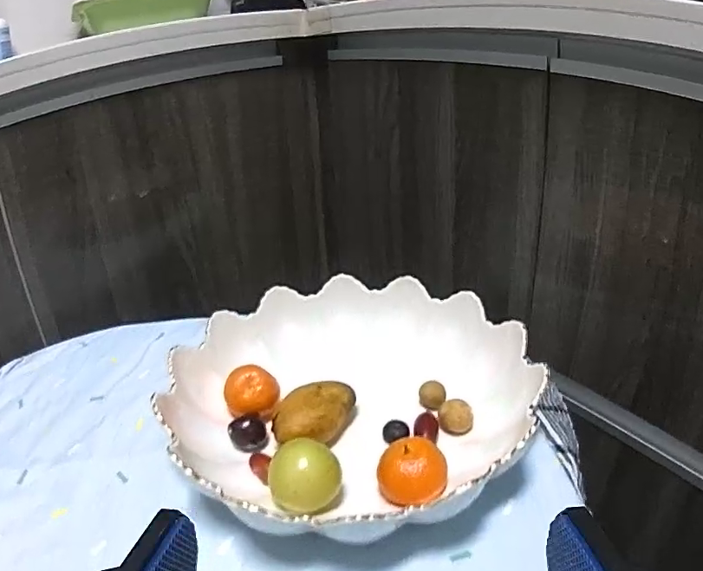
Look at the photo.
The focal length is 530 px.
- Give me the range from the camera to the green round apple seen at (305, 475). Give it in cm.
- 31.5 cm
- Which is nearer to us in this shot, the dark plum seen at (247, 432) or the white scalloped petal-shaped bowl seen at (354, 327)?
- the dark plum
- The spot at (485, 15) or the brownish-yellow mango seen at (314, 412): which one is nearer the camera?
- the brownish-yellow mango seen at (314, 412)
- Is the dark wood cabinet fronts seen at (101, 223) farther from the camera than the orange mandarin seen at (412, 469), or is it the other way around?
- the dark wood cabinet fronts
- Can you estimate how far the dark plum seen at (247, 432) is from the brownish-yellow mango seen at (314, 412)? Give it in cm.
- 5.5 cm
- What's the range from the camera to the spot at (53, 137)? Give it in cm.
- 54.1 cm
